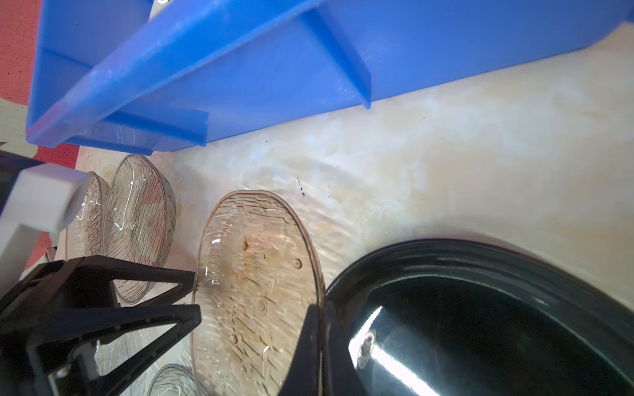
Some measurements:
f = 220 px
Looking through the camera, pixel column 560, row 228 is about 90 mm away.
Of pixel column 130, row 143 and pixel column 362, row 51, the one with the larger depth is pixel column 130, row 143.
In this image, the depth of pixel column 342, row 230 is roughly 138 mm.
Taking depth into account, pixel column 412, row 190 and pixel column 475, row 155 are 33 mm apart.
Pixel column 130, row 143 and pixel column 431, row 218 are 263 mm apart.
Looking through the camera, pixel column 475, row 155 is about 106 mm away.
